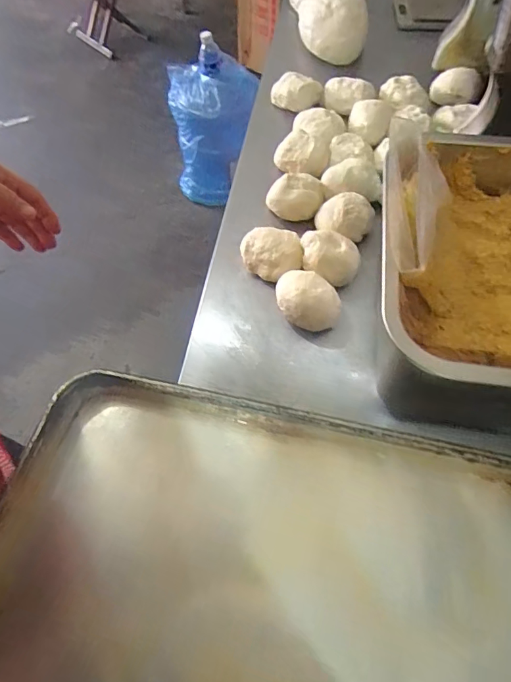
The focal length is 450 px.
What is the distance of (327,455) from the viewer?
395mm

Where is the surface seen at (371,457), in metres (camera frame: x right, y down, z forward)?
(0.099, 0.100, 0.389)

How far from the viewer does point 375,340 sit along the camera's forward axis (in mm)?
486

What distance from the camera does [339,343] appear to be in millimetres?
499

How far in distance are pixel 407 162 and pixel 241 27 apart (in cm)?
201.0

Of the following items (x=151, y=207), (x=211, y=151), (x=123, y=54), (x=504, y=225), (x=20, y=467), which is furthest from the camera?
(x=123, y=54)

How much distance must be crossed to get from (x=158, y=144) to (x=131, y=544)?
1788 millimetres

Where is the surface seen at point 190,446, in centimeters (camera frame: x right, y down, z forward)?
(-5.8, 9.4, 40.4)

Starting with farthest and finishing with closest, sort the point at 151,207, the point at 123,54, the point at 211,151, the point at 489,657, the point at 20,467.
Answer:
the point at 123,54
the point at 151,207
the point at 211,151
the point at 20,467
the point at 489,657

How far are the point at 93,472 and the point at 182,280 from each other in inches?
45.29

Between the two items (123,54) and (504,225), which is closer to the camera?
(504,225)

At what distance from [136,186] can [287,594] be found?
174.7 centimetres

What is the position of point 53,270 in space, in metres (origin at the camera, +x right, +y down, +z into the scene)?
(-0.708, -0.249, 1.573)

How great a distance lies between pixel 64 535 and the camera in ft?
1.246

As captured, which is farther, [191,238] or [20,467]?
[191,238]

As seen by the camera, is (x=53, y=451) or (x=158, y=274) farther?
(x=158, y=274)

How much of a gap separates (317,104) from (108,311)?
40.89 inches

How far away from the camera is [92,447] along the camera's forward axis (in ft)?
1.349

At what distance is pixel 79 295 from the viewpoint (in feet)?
5.010

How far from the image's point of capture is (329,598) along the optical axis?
350 millimetres

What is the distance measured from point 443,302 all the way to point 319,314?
12.3cm

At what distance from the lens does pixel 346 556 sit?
1.186ft

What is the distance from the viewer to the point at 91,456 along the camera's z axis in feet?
1.340
